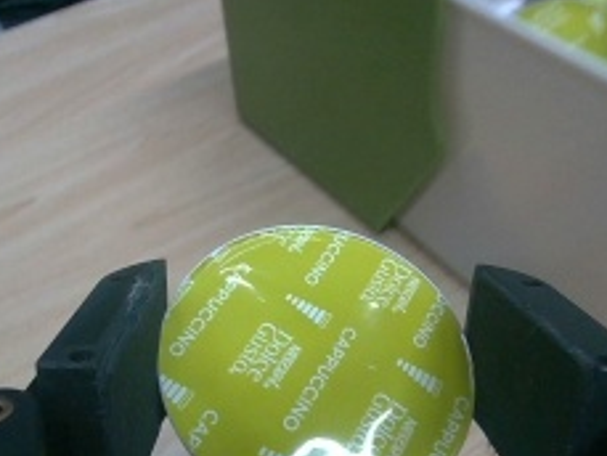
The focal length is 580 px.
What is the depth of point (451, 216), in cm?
22.6
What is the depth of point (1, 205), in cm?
30.3
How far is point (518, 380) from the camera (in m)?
0.082
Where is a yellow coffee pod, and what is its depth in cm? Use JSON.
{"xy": [316, 367], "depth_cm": 8.3}
